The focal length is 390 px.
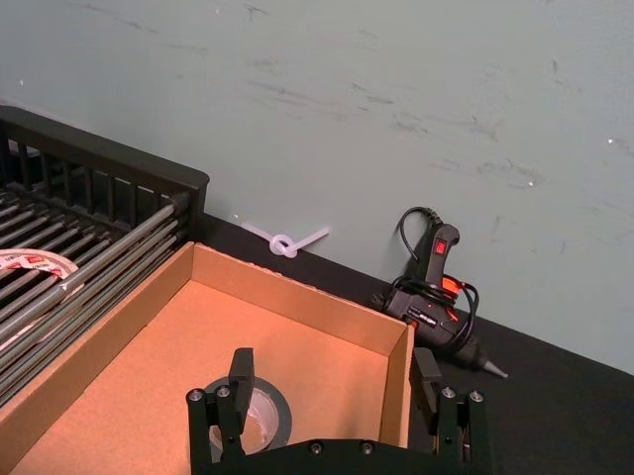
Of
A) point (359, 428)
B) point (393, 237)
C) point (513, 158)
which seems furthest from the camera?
point (393, 237)

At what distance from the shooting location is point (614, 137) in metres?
0.300

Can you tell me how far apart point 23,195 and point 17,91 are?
0.566 feet

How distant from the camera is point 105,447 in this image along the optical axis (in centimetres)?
21.8

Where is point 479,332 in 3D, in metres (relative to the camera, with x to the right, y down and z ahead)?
(0.161, 0.089, 0.389)

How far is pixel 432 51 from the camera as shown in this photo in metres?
0.309

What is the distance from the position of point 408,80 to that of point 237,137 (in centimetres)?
17.5

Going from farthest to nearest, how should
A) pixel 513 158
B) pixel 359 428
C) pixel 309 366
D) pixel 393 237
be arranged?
1. pixel 393 237
2. pixel 513 158
3. pixel 309 366
4. pixel 359 428

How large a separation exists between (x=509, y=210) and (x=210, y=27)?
0.317 meters

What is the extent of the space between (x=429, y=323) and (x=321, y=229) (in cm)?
14.9

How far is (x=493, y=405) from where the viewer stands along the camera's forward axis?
315 mm

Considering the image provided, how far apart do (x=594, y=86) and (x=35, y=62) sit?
545mm

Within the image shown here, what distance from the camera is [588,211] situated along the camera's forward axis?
1.080 ft

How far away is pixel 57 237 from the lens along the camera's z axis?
338 millimetres

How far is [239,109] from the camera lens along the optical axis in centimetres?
38.0

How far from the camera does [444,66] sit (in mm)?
311

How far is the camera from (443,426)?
14.4cm

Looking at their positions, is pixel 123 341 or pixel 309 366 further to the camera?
pixel 309 366

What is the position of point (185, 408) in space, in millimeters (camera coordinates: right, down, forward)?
(-86, 106, 249)

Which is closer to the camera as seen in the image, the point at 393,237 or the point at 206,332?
the point at 206,332

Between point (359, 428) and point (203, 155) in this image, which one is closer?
point (359, 428)

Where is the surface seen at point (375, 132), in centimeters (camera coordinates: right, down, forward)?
(5.1, -10.0, 35.1)

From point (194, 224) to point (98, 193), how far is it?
117 mm
